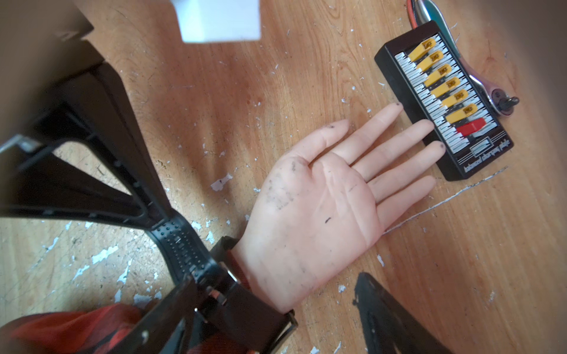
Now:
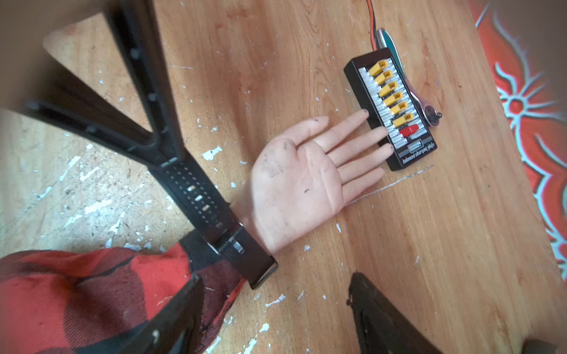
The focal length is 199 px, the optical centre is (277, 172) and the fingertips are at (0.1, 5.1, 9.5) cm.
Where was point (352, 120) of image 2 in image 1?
[381, 118]
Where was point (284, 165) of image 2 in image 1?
[294, 192]
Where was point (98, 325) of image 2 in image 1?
out of view
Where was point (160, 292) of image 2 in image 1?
out of view
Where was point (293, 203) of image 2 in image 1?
[310, 239]
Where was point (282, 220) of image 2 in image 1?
[298, 265]
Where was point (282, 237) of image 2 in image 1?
[300, 288]
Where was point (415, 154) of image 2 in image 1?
[482, 158]
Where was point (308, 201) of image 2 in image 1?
[331, 234]
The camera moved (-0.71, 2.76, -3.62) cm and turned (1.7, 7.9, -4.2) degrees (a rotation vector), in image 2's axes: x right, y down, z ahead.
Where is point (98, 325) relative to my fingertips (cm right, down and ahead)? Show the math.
In image 1: out of view, so can't triangulate
Depth by eye: about 10.3 cm
Right of the camera: about -9.3 cm
Down from the camera: about 7.4 cm
From the fingertips = (right, down, depth) - fingertips = (-9.3, 7.4, 10.3) - (0.1, 5.1, 9.5) = (-9.4, 2.3, 0.8) cm
Between the fingers? no
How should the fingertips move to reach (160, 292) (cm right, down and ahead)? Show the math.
In image 1: out of view, so can't triangulate
Depth by eye: about 11.9 cm
Right of the camera: about -7.0 cm
Down from the camera: about 6.7 cm
From the fingertips = (right, down, depth) - fingertips = (-7.0, 6.7, 11.9) - (0.1, 5.1, 9.5) = (-7.1, 1.6, 2.4) cm
Between the fingers? no
